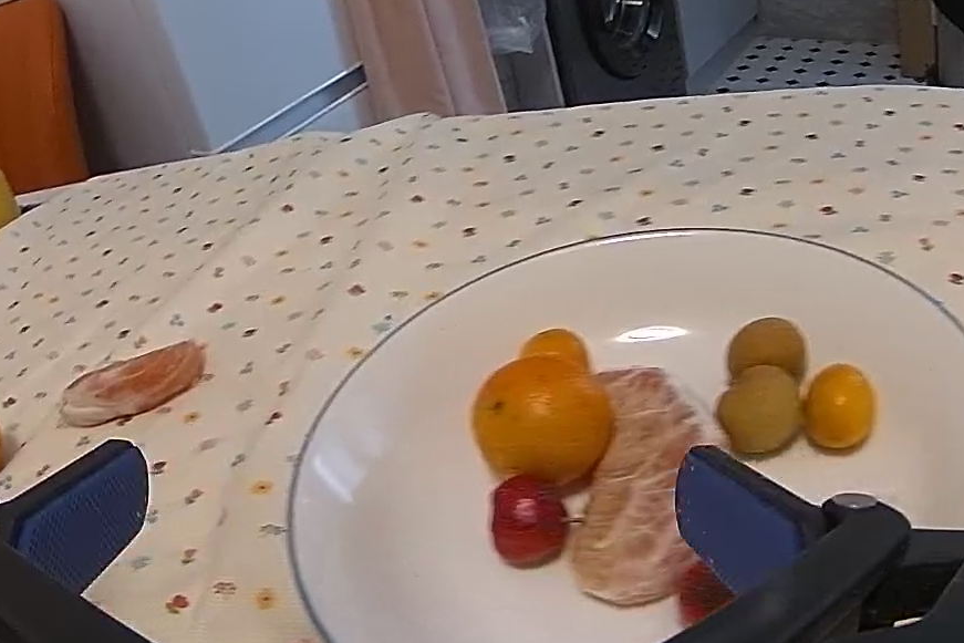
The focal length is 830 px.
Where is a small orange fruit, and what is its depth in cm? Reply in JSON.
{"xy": [540, 417], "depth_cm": 23.4}
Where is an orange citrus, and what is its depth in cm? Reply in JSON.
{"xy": [841, 397], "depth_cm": 21.8}
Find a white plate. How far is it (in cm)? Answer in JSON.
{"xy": [405, 587], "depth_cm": 22.2}
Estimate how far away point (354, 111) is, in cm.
131.3
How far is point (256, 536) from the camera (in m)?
0.26
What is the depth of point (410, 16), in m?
1.29
